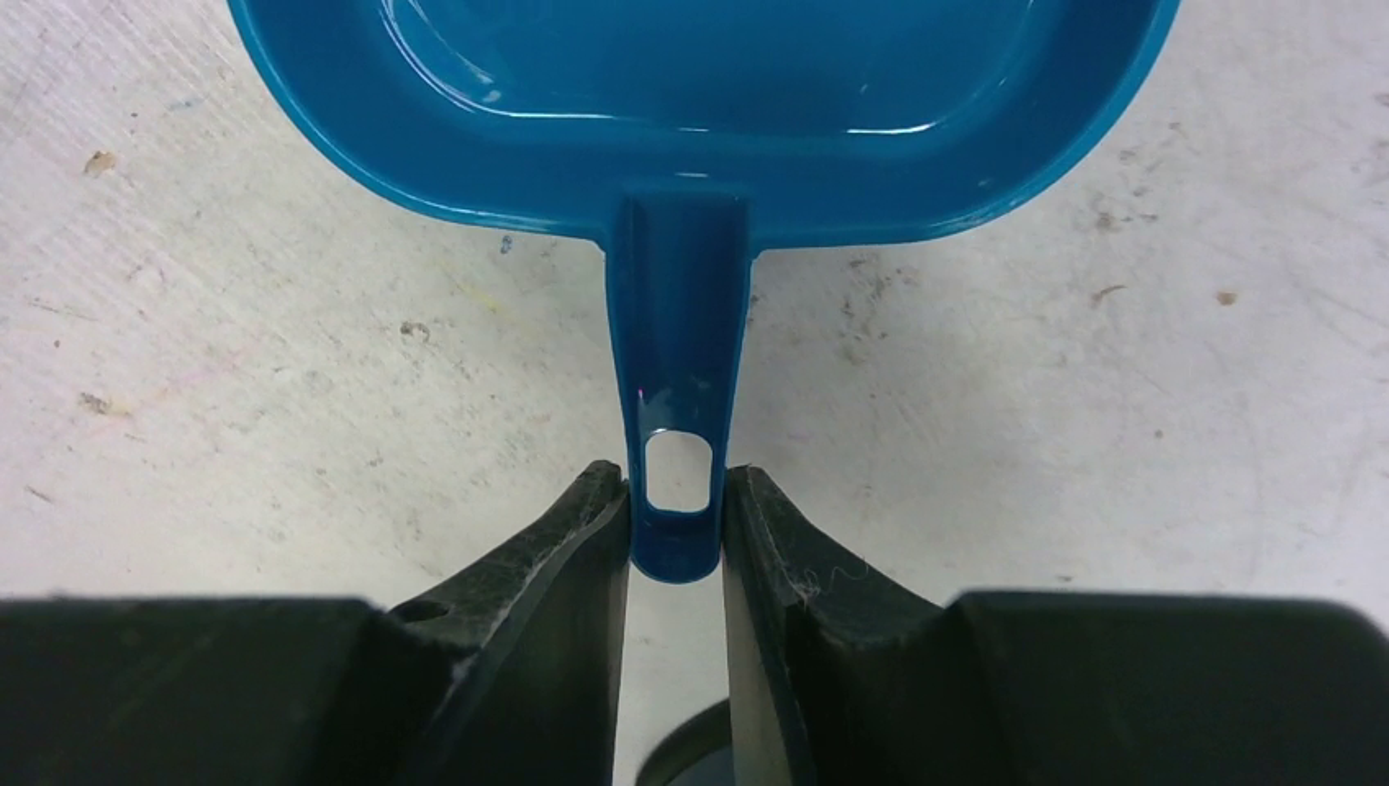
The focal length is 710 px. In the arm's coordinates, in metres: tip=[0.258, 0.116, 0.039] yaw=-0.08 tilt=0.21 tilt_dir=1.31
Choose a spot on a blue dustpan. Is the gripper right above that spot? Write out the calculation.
Blue dustpan: pixel (706, 131)
Spot straight below the gripper: (675, 479)
Error right in the picture ≈ 0.006 m
Error up in the picture ≈ 0.069 m
Picture right, in the arm's axes = (cos(yaw), sin(yaw)) = (cos(-0.08), sin(-0.08)) = (0.997, -0.080)
Picture up, in the arm's axes = (-sin(yaw), cos(yaw)) = (0.080, 0.997)
Move = error right × picture right + error up × picture up = 0.006 × (0.997, -0.080) + 0.069 × (0.080, 0.997) = (0.012, 0.068) m
Goal = tip + move = (0.258, 0.116) + (0.012, 0.068) = (0.270, 0.184) m
Distance to move = √(0.012² + 0.068²) = 0.069 m
Lined up (within 0.02 m)? 0.069 ≥ 0.02, so no
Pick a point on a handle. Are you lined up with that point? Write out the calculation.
Handle: pixel (677, 254)
Spot straight below the gripper: (675, 479)
Error right in the picture ≈ 0.000 m
Error up in the picture ≈ 0.057 m
Picture right, in the arm's axes = (cos(yaw), sin(yaw)) = (cos(-0.08), sin(-0.08)) = (0.997, -0.080)
Picture up, in the arm's axes = (-sin(yaw), cos(yaw)) = (0.080, 0.997)
Move = error right × picture right + error up × picture up = 0.000 × (0.997, -0.080) + 0.057 × (0.080, 0.997) = (0.005, 0.057) m
Goal = tip + move = (0.258, 0.116) + (0.005, 0.057) = (0.263, 0.173) m
Distance to move = √(0.005² + 0.057²) = 0.057 m
Lined up (within 0.02 m)? 0.057 ≥ 0.02, so no
